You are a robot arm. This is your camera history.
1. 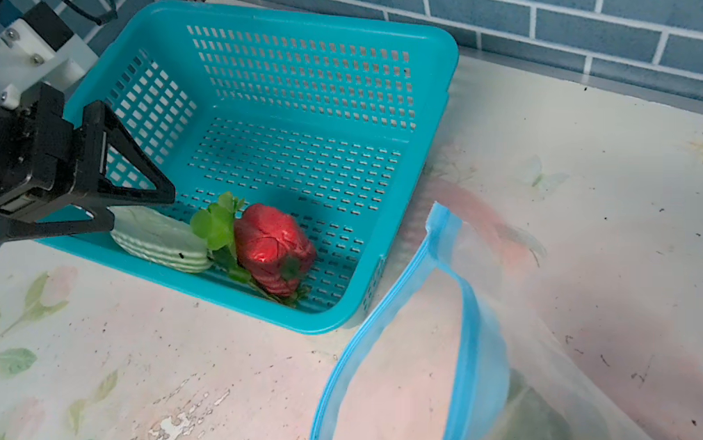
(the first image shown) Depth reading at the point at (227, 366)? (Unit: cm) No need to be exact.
Around 43 centimetres.
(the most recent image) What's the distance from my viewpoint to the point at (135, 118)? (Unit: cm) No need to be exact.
53 centimetres.
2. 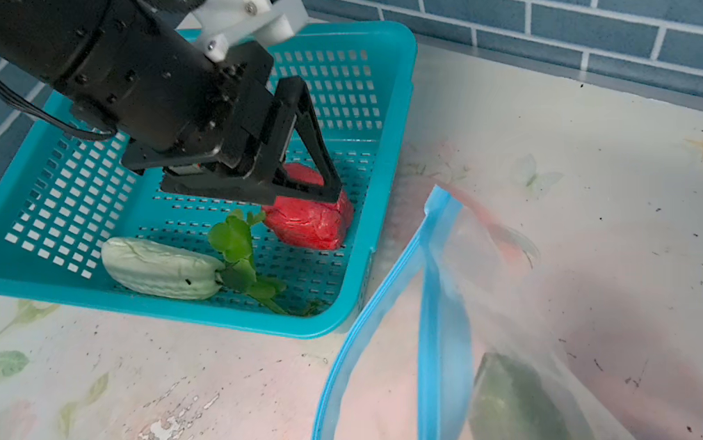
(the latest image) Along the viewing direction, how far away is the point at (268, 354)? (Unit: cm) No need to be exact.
Somewhere near 42 centimetres.
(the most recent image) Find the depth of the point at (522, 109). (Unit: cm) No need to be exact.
Close to 47 centimetres.
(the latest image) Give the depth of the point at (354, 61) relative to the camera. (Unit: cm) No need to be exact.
Somewhere near 44 centimetres.
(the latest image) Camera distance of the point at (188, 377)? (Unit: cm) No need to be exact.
About 43 centimetres.
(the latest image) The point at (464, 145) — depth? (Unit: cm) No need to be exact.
About 47 centimetres.
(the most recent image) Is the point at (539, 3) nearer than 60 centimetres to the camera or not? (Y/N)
Y
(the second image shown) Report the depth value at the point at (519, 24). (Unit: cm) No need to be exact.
Depth: 50 centimetres.
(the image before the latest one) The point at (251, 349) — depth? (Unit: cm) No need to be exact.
I'd estimate 43 centimetres.
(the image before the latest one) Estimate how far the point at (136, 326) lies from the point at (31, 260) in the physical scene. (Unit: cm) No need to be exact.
It comes to 17 centimetres.
